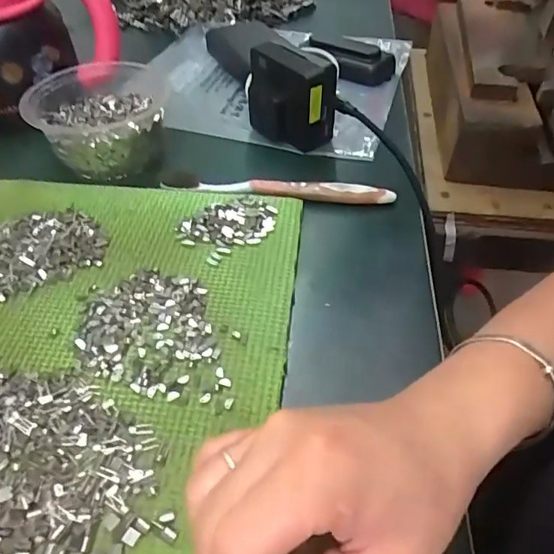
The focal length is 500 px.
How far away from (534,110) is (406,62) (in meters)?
0.208

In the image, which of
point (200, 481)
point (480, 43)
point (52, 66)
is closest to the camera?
point (200, 481)

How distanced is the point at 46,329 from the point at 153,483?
0.123m

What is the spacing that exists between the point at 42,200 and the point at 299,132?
0.219 meters

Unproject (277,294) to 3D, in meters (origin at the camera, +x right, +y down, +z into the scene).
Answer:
(0.000, 0.011, 0.318)

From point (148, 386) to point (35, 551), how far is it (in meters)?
0.088

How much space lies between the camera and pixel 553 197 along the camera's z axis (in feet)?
1.368

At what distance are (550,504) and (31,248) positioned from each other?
1.064 feet

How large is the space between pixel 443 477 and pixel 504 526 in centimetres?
3.3

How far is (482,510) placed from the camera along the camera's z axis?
7.63 inches

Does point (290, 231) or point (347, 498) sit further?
point (290, 231)

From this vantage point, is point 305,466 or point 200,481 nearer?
point 305,466

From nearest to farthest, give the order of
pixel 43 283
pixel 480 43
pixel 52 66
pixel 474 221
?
pixel 43 283 < pixel 474 221 < pixel 52 66 < pixel 480 43

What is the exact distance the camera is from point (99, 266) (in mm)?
339

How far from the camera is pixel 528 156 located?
0.402m

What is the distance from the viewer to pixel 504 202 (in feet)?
1.356

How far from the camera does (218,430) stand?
0.256 meters

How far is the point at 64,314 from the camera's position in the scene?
31.0cm

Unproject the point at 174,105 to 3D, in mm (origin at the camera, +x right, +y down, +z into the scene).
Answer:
(-98, -164, 477)

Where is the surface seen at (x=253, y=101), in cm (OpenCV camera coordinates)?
(-2.1, -15.6, 44.5)

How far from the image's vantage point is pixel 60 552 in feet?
0.703

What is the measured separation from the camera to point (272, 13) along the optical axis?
0.658 m

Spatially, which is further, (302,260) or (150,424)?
(302,260)
